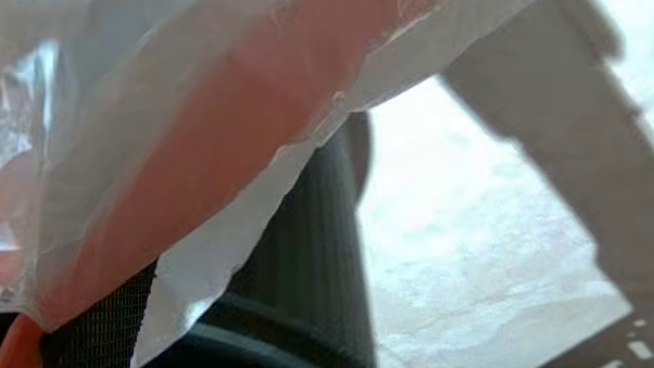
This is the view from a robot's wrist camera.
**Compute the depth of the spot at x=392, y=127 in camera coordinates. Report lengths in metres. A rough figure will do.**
0.52 metres

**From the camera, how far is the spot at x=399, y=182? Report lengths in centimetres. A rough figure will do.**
55 centimetres

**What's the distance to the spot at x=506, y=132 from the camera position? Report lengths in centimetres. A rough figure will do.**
53 centimetres

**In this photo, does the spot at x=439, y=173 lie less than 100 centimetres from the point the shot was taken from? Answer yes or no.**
Yes

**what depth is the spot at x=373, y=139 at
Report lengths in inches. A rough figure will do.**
21 inches

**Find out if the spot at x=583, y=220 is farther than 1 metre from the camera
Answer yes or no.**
No

